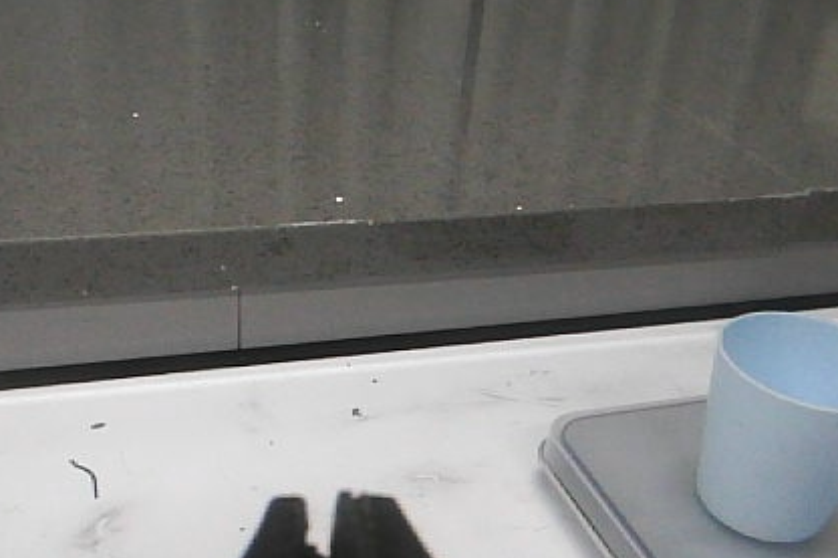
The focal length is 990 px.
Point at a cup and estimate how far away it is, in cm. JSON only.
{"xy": [782, 422], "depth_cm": 39.8}
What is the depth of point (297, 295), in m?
0.59
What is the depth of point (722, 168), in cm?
67.1
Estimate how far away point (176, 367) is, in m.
0.61
